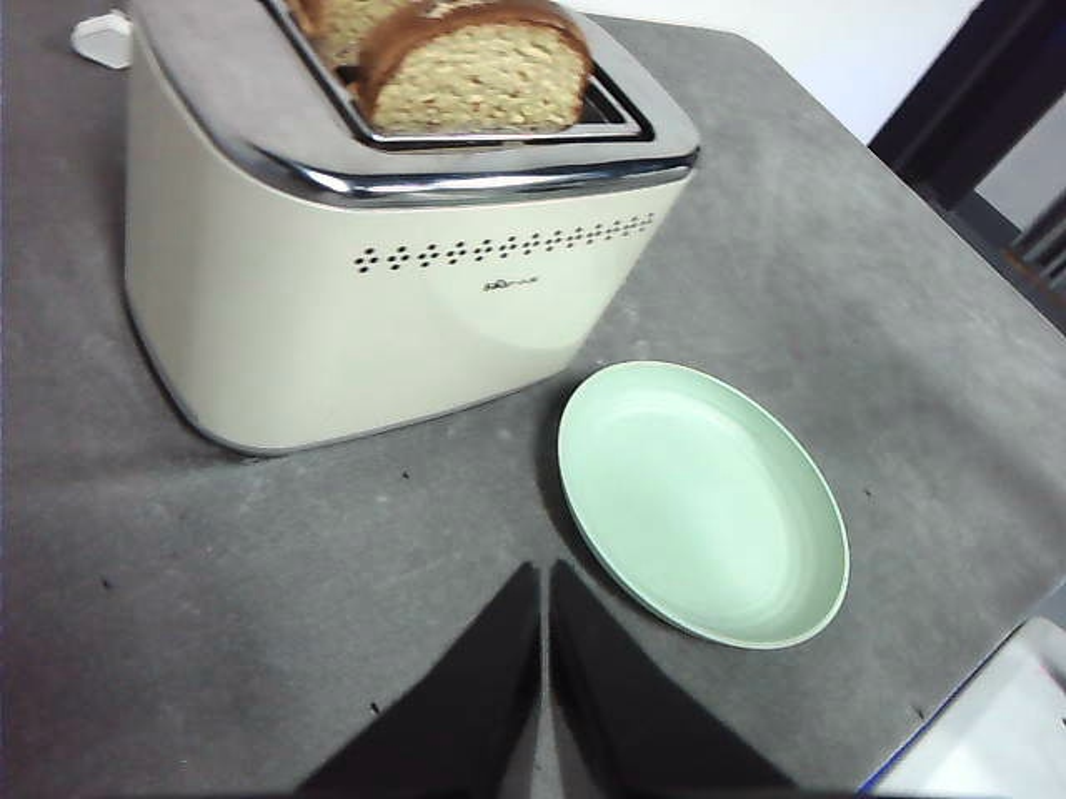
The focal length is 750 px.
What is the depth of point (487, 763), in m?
0.076
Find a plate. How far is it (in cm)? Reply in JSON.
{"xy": [705, 508], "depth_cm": 48.8}
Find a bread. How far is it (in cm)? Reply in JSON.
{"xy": [445, 65], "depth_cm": 28.8}
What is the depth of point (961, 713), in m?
0.465
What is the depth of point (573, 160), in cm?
32.7
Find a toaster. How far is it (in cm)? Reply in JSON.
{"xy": [338, 278], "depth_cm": 29.0}
